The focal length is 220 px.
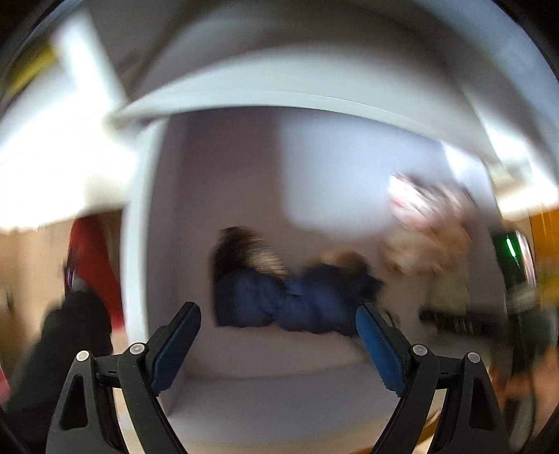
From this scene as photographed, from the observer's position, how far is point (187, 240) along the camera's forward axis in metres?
0.212

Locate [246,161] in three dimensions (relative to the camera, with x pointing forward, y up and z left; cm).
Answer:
(23.6, 9.4, 3.5)

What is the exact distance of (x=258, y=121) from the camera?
0.245m

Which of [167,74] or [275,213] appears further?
[275,213]

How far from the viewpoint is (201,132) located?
0.231 m

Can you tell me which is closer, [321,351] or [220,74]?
[220,74]

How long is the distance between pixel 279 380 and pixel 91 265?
1.126 feet

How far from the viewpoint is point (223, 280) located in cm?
18.6

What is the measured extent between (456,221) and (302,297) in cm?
22.8

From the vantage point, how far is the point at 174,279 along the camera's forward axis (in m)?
0.197

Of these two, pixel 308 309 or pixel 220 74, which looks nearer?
pixel 220 74

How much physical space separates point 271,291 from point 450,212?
24.6cm

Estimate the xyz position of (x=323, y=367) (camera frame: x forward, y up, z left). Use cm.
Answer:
(20.6, -13.8, -5.1)

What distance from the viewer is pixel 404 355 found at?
0.062 metres

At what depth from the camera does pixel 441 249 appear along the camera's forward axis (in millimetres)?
206

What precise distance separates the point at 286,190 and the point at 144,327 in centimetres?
19.3

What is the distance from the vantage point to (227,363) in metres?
0.196

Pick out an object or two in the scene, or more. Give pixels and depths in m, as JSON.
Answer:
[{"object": "red shoe", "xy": [91, 258], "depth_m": 0.269}]
